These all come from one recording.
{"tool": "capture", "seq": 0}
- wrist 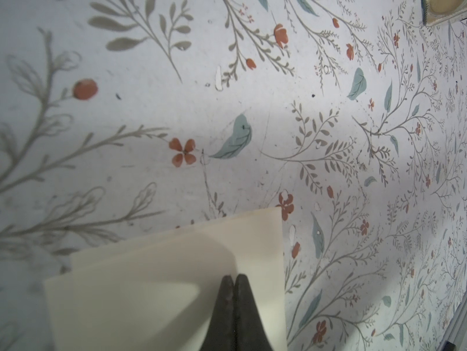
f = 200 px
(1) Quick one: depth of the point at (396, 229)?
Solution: 21.3 centimeters or so.
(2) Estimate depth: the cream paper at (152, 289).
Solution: Maybe 8.0 centimeters.
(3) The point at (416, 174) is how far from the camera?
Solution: Somewhere near 24.2 centimeters.
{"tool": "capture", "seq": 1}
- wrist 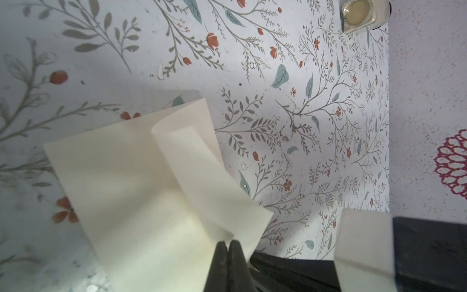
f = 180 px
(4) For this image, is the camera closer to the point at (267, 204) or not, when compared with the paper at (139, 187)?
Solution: no
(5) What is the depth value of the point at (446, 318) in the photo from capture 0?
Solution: I'd say 33.7 centimeters.
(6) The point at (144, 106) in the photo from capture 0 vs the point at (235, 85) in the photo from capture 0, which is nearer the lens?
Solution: The point at (144, 106) in the photo from capture 0 is closer.
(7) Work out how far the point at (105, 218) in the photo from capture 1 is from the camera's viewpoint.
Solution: Approximately 10.4 centimeters.
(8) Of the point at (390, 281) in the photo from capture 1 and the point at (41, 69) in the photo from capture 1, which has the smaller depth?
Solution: That would be the point at (390, 281) in the photo from capture 1.
